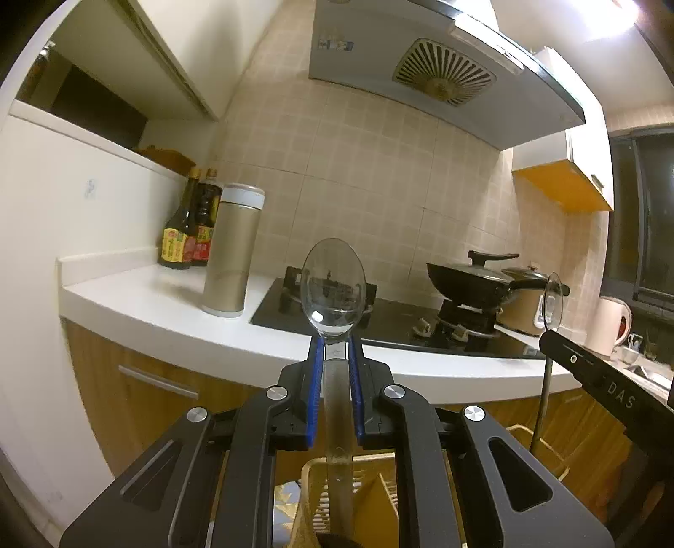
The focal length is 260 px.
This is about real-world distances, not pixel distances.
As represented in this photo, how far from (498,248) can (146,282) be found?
4.046ft

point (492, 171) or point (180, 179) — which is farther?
point (492, 171)

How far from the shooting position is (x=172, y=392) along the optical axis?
295 millimetres

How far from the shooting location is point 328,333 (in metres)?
0.13

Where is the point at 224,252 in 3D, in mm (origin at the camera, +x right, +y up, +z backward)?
(-169, 41, -363)

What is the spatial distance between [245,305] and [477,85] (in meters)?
0.95

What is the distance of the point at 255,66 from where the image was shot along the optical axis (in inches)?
28.54

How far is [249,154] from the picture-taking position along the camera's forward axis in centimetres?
78.9

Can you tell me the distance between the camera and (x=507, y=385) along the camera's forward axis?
1.198ft

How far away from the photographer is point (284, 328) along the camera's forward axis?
386 mm

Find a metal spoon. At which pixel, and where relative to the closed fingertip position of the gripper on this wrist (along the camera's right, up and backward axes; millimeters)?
(334,291), offset (-1, 29, -7)

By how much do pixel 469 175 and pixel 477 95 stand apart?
348 millimetres

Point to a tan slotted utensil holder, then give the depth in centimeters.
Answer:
(320, 472), 11.2 centimeters

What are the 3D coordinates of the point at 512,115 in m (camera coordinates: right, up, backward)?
(0.639, 0.599, -0.640)

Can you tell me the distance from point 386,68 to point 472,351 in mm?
905

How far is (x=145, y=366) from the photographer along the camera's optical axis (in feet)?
0.93

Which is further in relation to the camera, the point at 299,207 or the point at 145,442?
the point at 299,207

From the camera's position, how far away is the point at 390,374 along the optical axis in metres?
0.09

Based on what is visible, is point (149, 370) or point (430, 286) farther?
point (430, 286)
